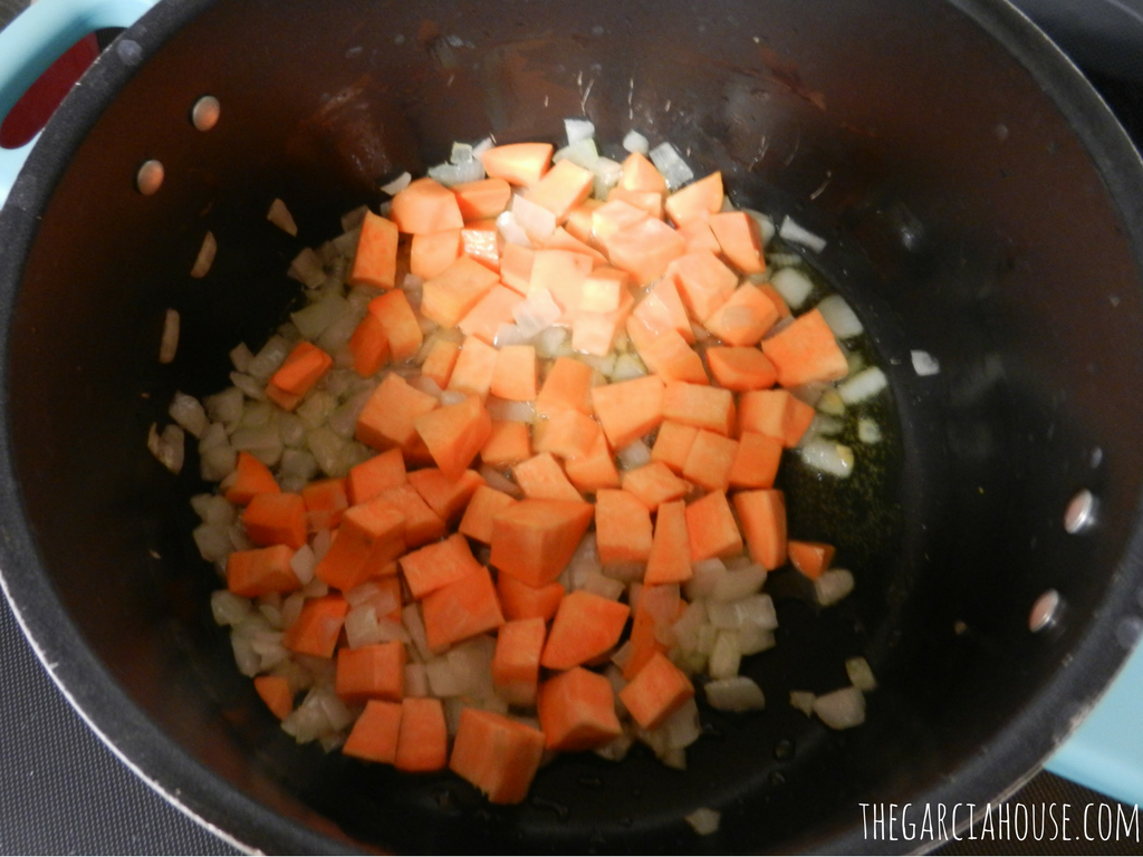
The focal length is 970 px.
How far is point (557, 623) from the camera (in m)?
0.193
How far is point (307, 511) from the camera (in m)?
0.203
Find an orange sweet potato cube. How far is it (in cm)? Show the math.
Location: (538, 538)
Edge pixels: (492, 565), (592, 507)
Apparent span = sqrt((592 - 492)^2 + (565 - 507)^2) = 116 px
Actual span: about 2.3 cm
Depth = focal length * actual span / apparent span = 970 * 2.3 / 116 = 19.2 cm
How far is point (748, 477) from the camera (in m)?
0.209
